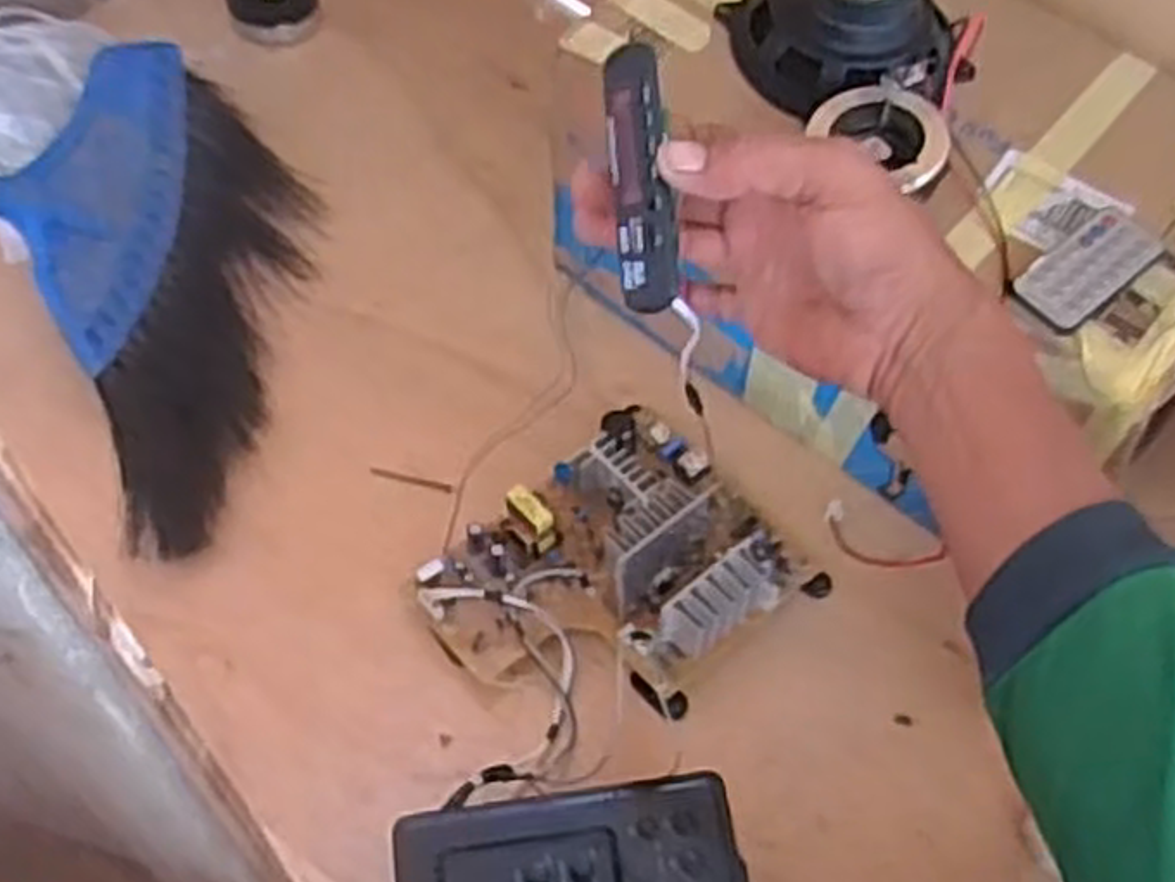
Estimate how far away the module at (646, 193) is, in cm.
50.4
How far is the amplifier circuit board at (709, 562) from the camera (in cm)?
74.9
